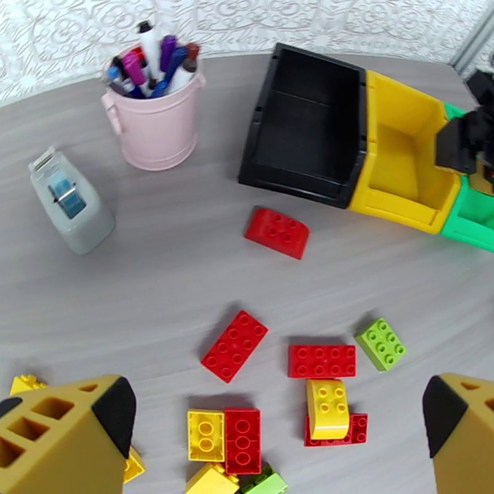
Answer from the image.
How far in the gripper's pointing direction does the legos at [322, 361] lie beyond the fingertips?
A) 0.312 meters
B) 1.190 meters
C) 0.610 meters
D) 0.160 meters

D)

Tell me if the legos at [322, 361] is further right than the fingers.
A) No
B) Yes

B)

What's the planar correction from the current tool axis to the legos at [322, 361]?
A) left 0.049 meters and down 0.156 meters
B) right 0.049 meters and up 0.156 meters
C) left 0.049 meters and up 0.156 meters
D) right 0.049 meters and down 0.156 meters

D)

